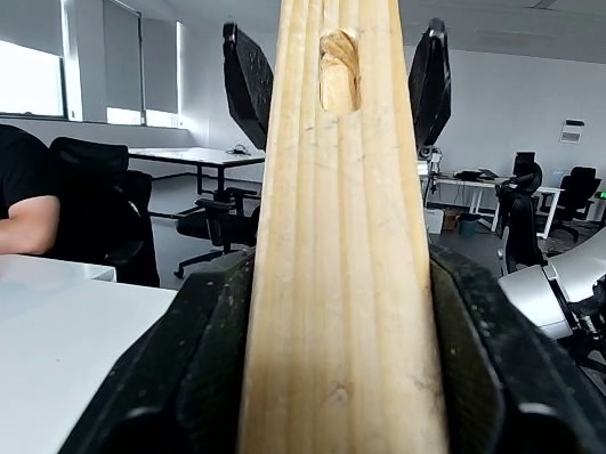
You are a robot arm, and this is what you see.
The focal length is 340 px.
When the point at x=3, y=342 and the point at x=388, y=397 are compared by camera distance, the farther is the point at x=3, y=342.
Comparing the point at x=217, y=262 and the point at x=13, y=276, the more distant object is the point at x=13, y=276.
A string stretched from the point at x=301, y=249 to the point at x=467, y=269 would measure 1.4 inches.
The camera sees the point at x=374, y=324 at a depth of 2.7 inches.
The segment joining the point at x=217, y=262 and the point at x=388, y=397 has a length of 1.8 inches.
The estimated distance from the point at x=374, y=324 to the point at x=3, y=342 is 27.8 inches.
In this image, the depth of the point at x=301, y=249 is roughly 3.0 inches.
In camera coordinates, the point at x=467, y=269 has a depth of 2.7 inches.
